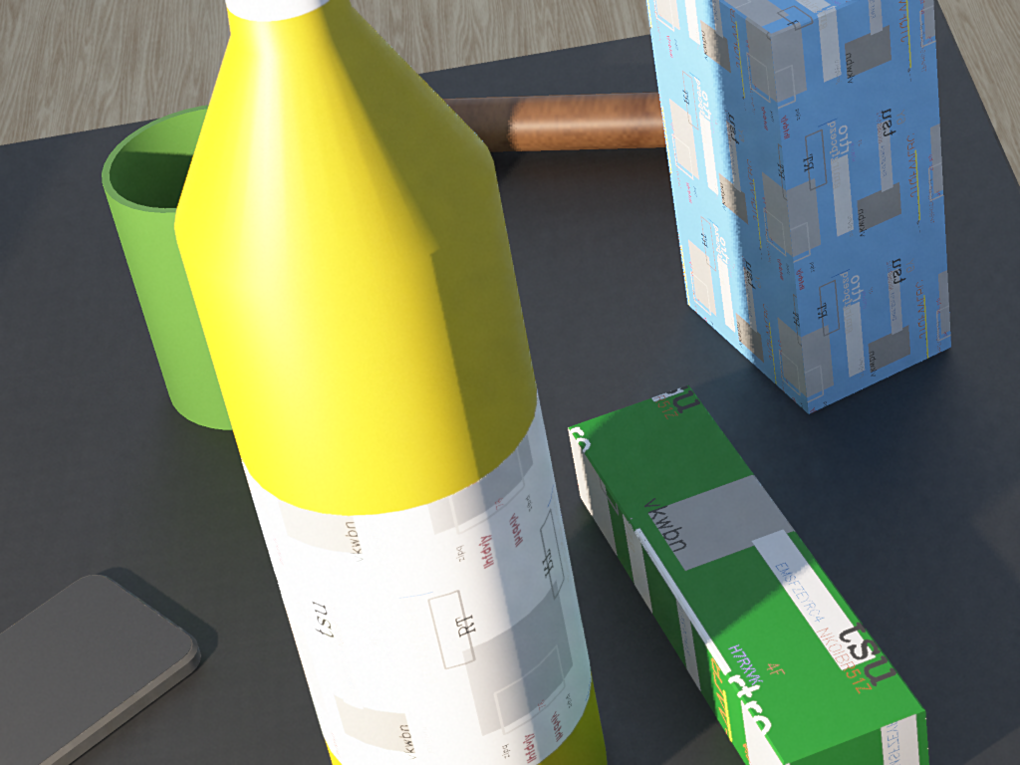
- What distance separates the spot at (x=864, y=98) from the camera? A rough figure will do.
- Around 82 cm.
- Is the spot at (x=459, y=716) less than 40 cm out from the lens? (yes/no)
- No
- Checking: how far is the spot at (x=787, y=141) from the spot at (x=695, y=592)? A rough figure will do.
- 16 cm
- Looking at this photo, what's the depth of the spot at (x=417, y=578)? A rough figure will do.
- 66 cm from the camera.
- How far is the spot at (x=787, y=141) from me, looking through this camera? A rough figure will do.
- Its depth is about 82 cm.
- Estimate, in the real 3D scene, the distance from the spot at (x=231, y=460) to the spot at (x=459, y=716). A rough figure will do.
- Somewhere around 26 cm.
